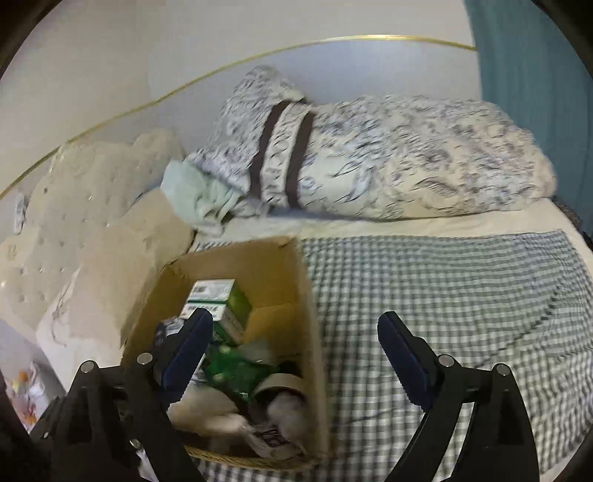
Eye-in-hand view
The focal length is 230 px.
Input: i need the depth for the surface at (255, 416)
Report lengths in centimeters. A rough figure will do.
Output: Close to 22 centimeters.
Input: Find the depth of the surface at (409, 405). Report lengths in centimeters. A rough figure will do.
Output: Close to 22 centimeters.
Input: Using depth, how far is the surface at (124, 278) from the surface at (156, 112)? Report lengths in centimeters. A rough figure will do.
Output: Approximately 148 centimeters.
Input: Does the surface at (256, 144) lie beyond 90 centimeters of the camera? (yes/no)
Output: no
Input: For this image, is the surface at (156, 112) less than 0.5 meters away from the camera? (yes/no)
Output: no
